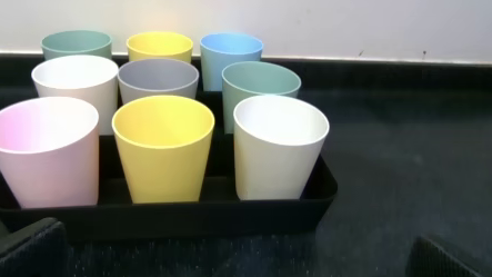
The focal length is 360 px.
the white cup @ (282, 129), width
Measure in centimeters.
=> about 6.3 cm
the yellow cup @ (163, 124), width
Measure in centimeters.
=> about 6.3 cm
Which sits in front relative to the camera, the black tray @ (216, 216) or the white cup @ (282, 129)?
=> the black tray
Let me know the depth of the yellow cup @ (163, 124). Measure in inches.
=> about 11.7 in
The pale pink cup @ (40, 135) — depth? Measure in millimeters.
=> about 280 mm
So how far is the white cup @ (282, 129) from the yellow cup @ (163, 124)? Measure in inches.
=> about 4.0 in
